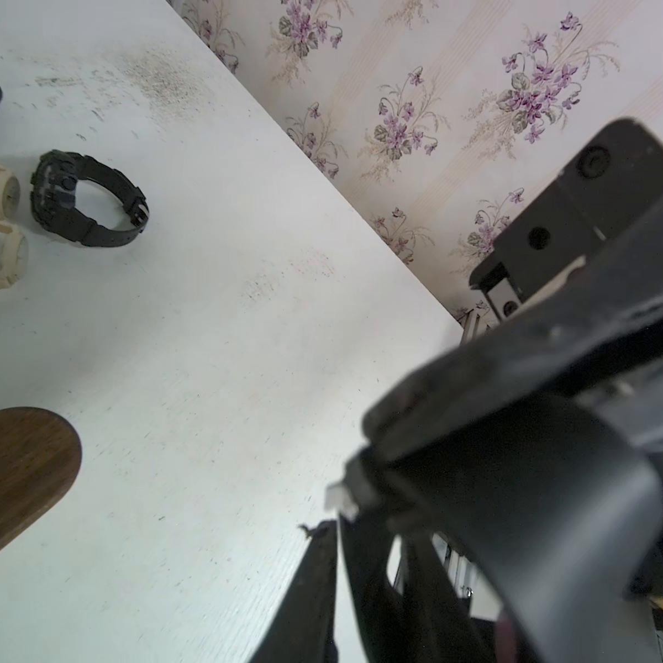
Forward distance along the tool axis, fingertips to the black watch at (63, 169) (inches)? ~9.4 inches
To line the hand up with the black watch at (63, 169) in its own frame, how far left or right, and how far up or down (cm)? 23.2 centimetres to the left; 6.1 centimetres up
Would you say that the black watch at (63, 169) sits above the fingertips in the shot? yes
